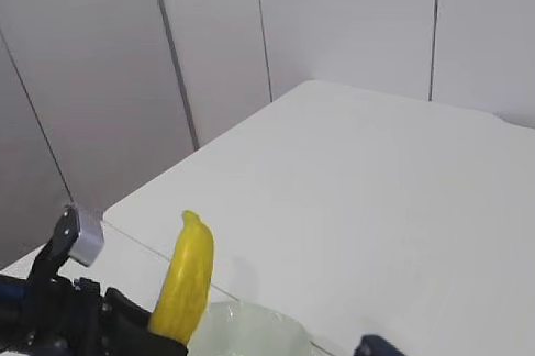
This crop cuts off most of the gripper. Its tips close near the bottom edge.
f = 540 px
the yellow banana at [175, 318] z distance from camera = 449 mm.
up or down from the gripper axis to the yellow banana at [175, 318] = Down.
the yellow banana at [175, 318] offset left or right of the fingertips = 23 mm to the left.
